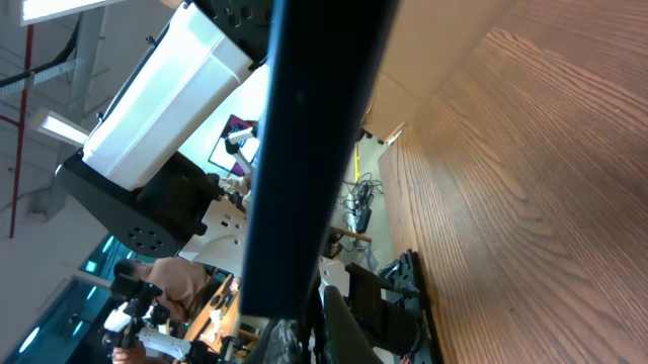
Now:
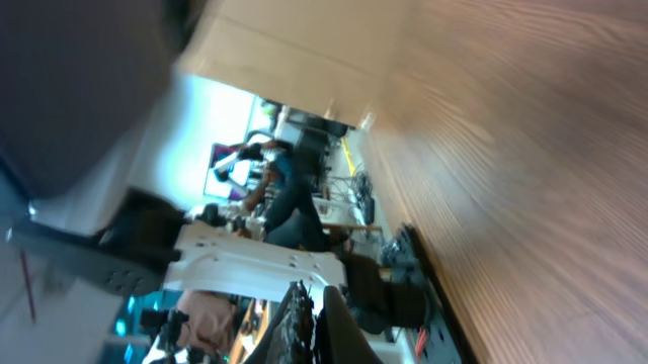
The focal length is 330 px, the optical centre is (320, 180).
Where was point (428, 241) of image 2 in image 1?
[430, 273]
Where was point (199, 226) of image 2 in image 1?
[227, 205]
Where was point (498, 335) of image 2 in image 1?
out of view
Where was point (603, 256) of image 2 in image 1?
[614, 344]
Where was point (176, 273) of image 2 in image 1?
[196, 245]
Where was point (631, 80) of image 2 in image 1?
out of view
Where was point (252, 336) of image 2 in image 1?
[221, 311]
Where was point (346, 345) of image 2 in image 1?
on the gripper
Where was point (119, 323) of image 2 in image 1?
[91, 263]
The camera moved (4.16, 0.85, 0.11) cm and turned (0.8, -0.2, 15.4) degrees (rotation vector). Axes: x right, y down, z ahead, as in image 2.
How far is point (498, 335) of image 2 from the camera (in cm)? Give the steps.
Match in image 1: out of view, so can't triangulate
Depth by eye ≈ 36.5 cm
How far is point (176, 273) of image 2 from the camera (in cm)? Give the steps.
Match in image 1: (196, 245)
Lens distortion: small
With the camera's turn undone = (196, 245) rotated by (-0.8, 0.2, -15.4) degrees = (219, 280)
Shift in x = 219 - 176 = 43 px
Pixels from centre = 219 - 320 = -101 px
Depth = (focal length * move right - pixels from centre * move ahead) / shift = (330 * 4.16 - (-101) * 0.11) / 43 = (1372.8 - (-11.11)) / 43 = 1383.91 / 43 = 32.2 cm
